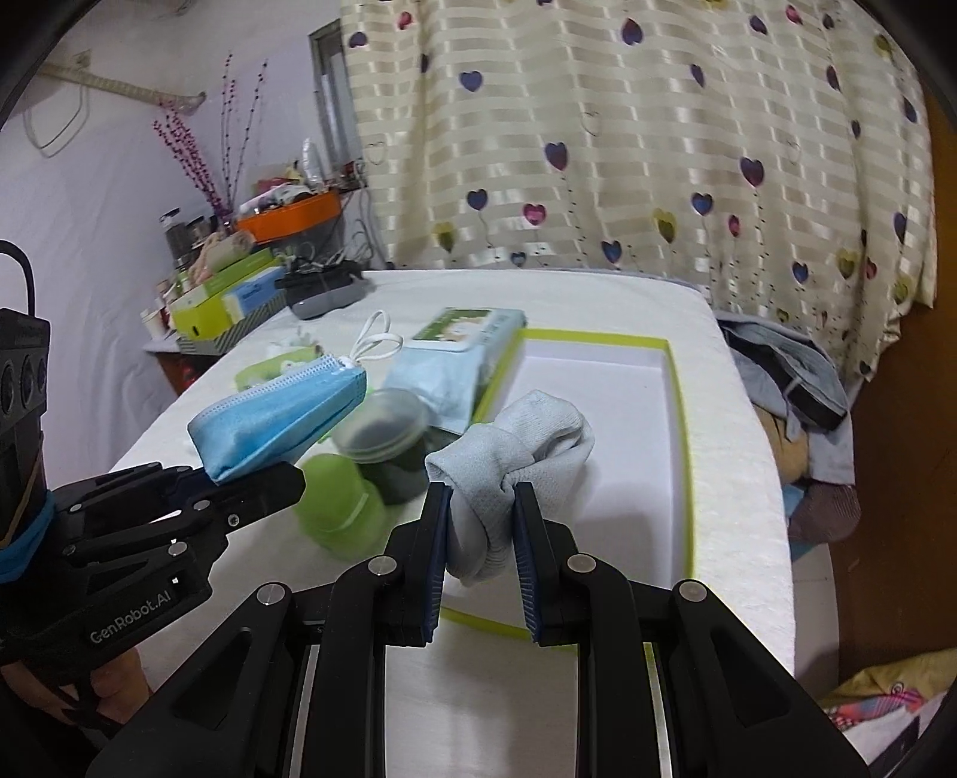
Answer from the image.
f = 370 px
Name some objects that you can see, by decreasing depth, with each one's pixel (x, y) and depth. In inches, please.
- orange tray: [284, 221], 29.7 in
- yellow-green box: [209, 319], 23.8 in
- wet wipes pack: [449, 363], 11.4 in
- clear plastic container: [385, 435], 9.4 in
- white box with green rim: [630, 507], 8.9 in

